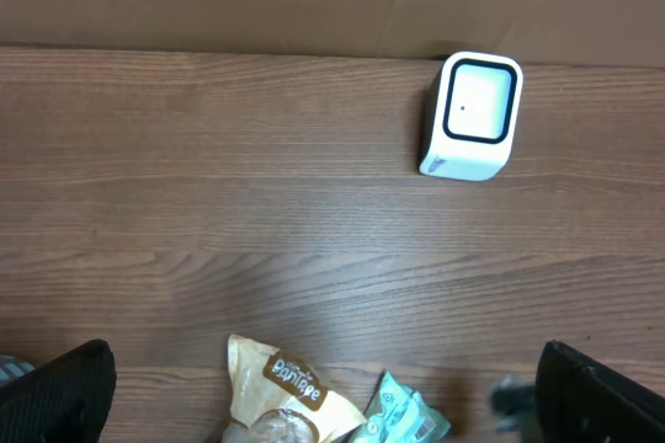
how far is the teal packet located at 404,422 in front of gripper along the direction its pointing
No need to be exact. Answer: Something like 0.20 m.
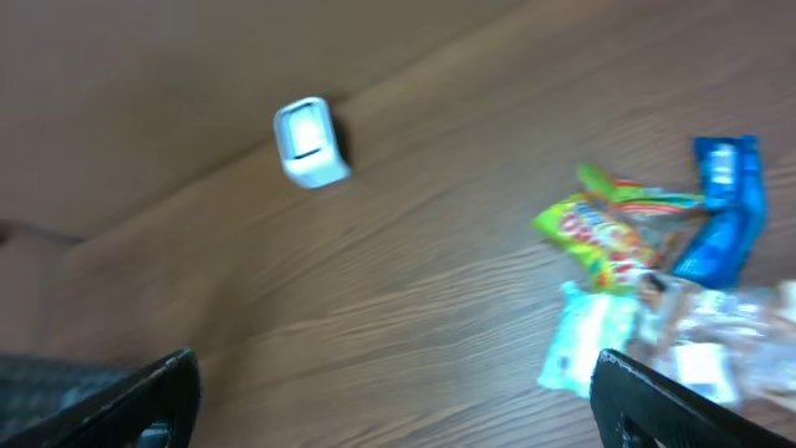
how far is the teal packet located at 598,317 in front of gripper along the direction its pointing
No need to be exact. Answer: Something like 0.28 m.
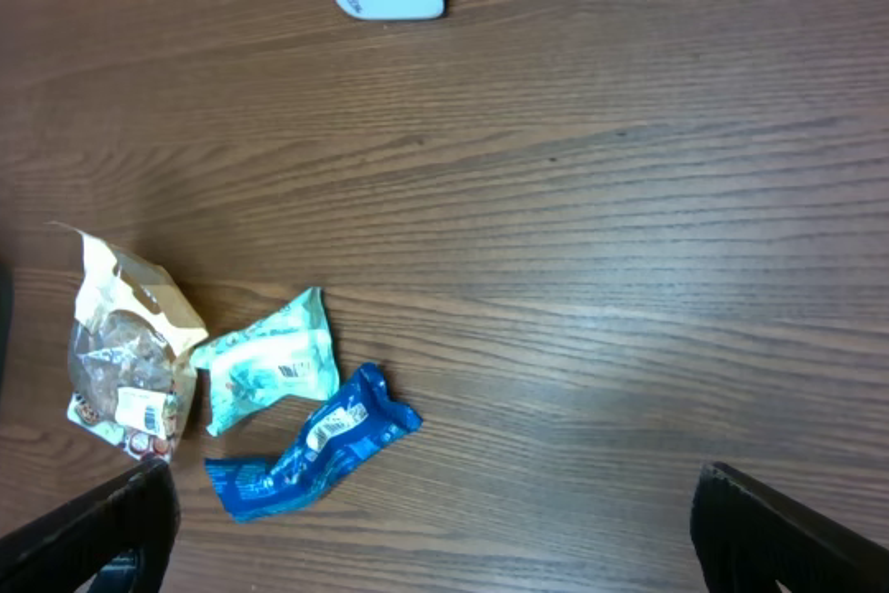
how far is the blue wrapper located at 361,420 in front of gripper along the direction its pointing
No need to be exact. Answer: Something like 0.23 m.
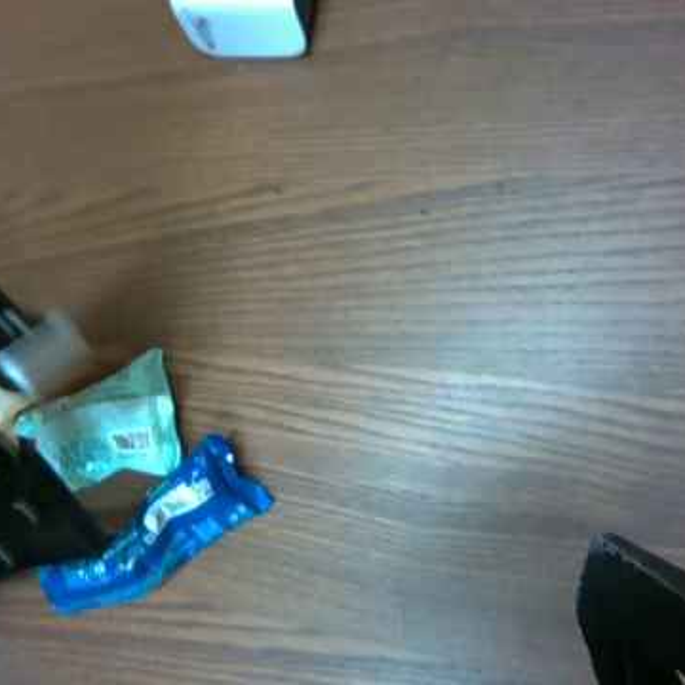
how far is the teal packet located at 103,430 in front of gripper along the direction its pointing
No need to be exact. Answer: Something like 0.28 m.
